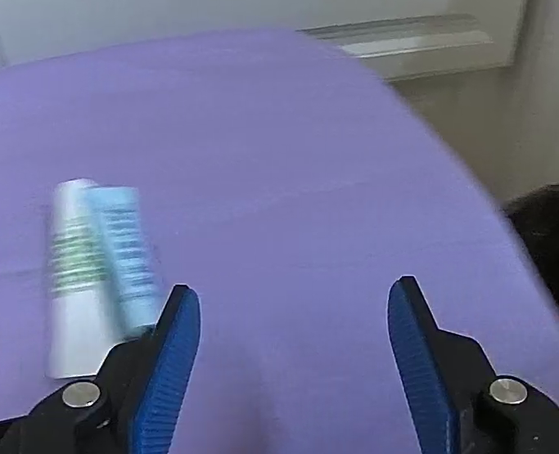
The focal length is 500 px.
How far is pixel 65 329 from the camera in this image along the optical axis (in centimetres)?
17.2

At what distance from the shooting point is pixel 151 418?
0.266ft

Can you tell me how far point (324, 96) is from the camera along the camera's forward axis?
10.83 inches

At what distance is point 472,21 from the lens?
607 millimetres

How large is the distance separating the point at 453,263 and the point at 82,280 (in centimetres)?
14.6

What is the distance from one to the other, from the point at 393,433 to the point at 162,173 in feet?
0.508

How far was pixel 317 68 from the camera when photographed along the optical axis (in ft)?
0.976

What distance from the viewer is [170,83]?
28.7cm

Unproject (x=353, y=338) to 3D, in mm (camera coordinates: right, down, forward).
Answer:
(26, 39, 172)

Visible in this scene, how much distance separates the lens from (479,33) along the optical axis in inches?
24.59

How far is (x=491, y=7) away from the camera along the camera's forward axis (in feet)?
1.950

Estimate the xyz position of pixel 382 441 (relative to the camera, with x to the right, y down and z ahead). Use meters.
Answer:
(0.032, 0.068, 0.146)

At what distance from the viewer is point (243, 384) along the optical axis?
162 millimetres

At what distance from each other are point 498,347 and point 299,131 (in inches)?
5.68

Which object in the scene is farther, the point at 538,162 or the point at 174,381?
the point at 538,162

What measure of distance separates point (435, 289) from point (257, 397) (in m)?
0.077

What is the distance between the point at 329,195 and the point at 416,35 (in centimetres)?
47.7

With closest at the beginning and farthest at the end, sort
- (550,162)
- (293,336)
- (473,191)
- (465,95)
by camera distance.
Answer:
(293,336)
(473,191)
(550,162)
(465,95)

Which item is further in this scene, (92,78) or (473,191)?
(92,78)

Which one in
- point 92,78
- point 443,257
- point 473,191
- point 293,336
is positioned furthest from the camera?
point 92,78

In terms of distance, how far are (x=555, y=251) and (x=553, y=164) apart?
1.336 ft

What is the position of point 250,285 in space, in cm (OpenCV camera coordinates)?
(-1.1, 2.2, 18.9)

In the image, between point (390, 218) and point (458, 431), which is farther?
point (390, 218)
